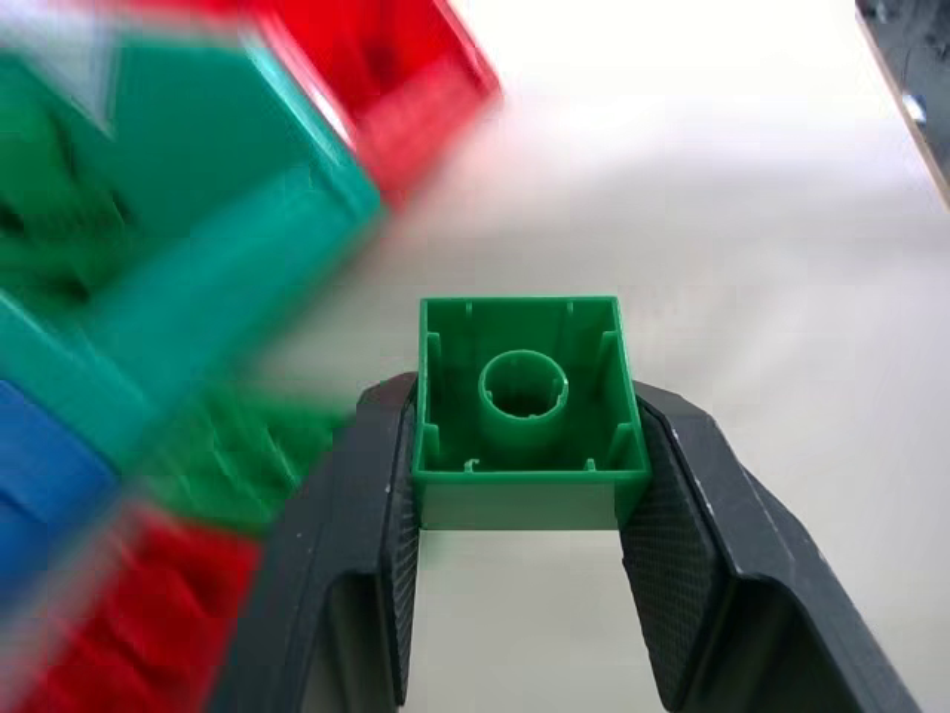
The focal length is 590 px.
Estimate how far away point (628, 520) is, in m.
0.084
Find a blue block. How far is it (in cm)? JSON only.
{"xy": [57, 504], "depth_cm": 11.2}
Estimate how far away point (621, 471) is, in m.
0.076
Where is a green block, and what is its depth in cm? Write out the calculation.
Pixel: (529, 434)
Opposite edges: (531, 297), (531, 529)
Apparent size = 529 - 297 = 232 px
True size: about 3.6 cm
Depth = focal length * true size / apparent size = 590 * 3.6 / 232 = 9.2 cm
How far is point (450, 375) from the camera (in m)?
0.101
